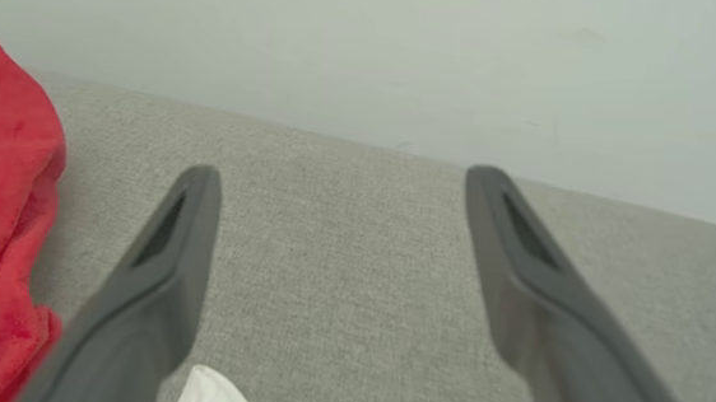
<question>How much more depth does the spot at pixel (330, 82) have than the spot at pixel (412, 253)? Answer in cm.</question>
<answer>29.0 centimetres</answer>
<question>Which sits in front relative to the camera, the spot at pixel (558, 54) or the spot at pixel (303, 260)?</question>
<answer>the spot at pixel (303, 260)</answer>
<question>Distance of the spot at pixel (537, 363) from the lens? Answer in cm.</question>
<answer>8.0 centimetres</answer>
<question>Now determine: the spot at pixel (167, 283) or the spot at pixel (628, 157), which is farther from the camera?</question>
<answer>the spot at pixel (628, 157)</answer>
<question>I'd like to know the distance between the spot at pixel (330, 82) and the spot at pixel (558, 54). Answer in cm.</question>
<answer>22.6 centimetres</answer>
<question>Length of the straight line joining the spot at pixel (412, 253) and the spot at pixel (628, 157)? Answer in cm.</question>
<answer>38.7 centimetres</answer>
